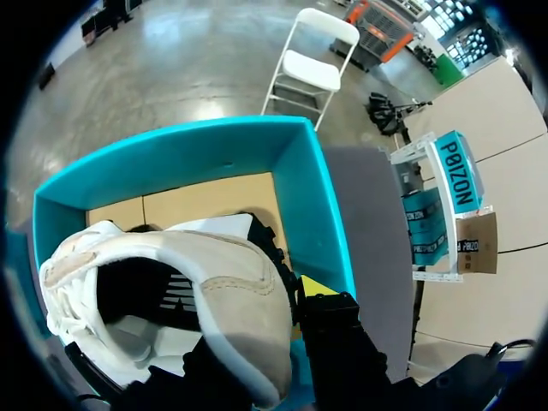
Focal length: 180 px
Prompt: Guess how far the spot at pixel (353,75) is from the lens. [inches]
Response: Somewhere near 68.1 in.

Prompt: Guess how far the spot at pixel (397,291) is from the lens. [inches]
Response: Somewhere near 13.6 in.

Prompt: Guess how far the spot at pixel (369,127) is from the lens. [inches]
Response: Somewhere near 61.7 in.

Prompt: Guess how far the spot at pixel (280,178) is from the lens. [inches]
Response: Somewhere near 9.8 in.

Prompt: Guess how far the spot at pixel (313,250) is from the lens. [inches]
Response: Somewhere near 7.5 in.

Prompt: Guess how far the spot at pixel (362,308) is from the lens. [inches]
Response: Somewhere near 12.1 in.

